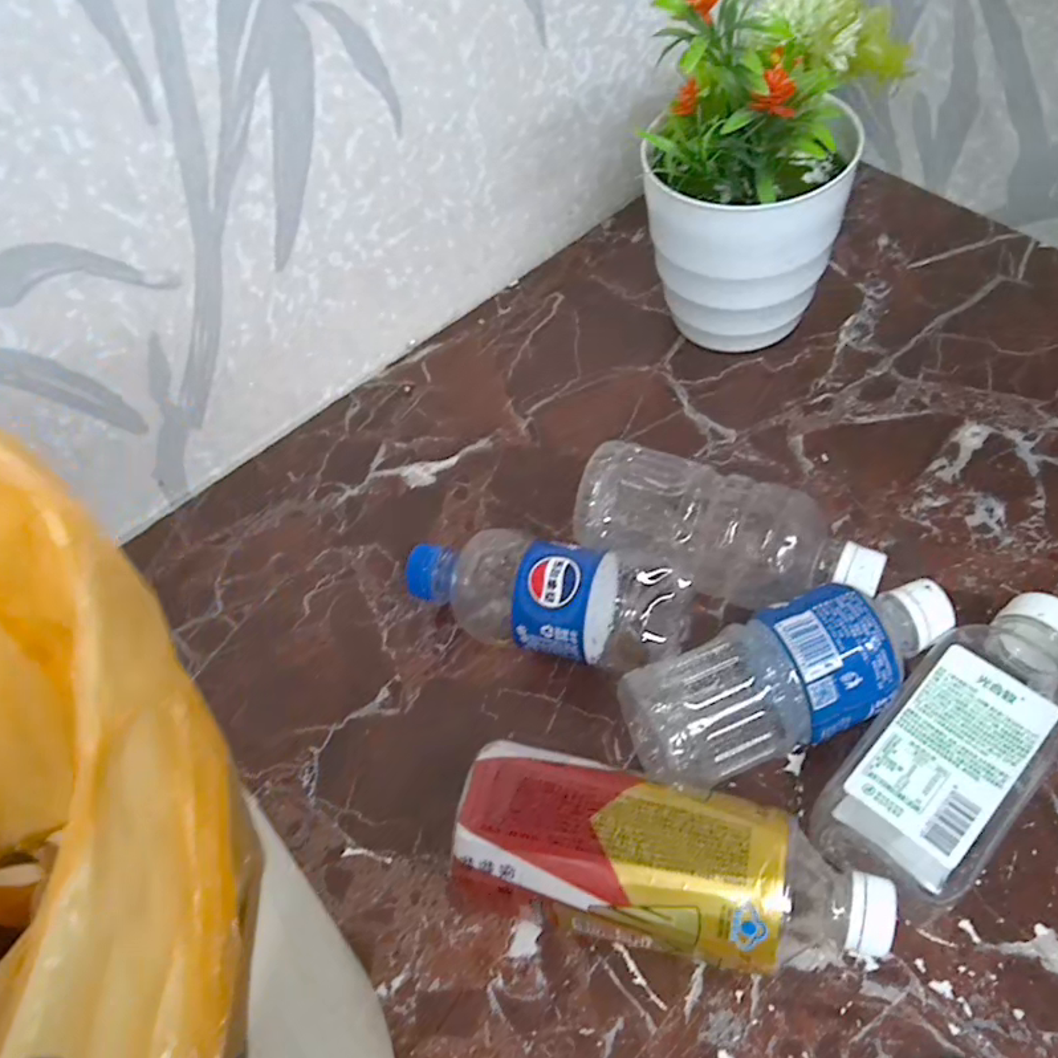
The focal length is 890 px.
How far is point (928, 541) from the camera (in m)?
0.507
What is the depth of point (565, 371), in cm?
62.8
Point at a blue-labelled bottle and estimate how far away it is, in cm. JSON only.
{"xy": [554, 598], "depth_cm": 45.9}
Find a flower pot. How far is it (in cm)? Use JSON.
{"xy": [740, 256], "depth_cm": 53.4}
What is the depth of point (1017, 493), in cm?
51.5
